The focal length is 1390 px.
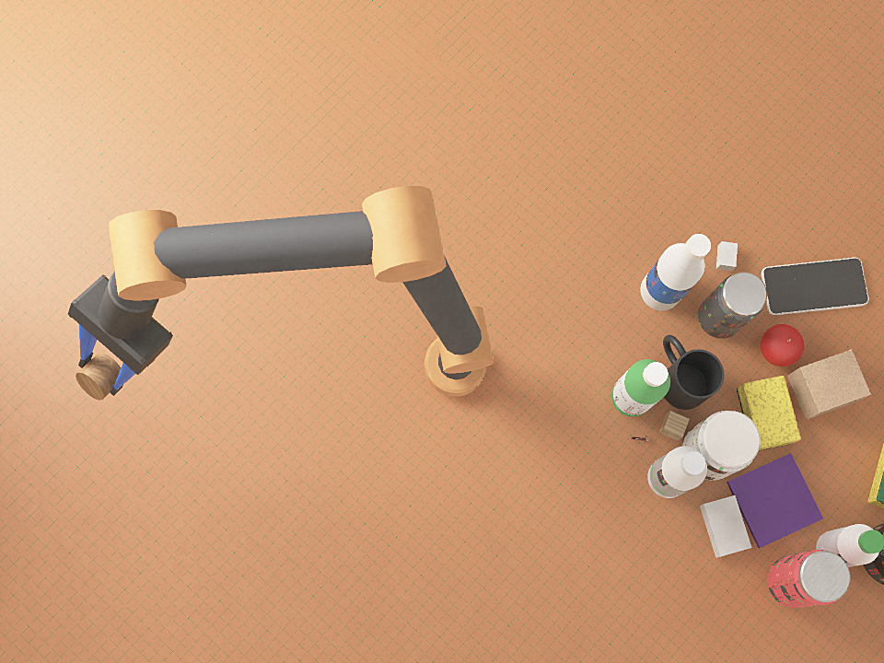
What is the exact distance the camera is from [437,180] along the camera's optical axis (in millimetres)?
2026

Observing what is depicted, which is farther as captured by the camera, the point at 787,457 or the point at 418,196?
the point at 787,457

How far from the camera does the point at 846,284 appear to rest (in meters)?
2.019

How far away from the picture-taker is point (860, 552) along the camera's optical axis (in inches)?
71.39

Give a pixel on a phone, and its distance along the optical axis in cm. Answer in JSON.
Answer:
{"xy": [815, 286], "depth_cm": 201.5}

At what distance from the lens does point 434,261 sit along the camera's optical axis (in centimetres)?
125.7

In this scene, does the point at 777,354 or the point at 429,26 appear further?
the point at 429,26

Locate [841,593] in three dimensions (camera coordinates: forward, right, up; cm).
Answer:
(178.0, 51.0, -33.4)

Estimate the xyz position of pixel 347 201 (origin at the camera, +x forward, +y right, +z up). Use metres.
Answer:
(2.011, -0.136, 0.188)

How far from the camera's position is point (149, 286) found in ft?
4.396

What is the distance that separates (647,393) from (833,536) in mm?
323

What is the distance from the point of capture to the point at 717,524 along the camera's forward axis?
191.4 cm

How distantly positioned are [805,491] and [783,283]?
11.84 inches

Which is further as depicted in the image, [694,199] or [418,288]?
[694,199]

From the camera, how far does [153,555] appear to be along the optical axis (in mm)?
1883

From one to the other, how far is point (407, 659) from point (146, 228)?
2.614 feet

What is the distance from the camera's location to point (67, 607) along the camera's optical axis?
186.1cm

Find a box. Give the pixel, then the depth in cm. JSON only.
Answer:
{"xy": [829, 384], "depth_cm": 192.9}

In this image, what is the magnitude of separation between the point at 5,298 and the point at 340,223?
84.8 centimetres
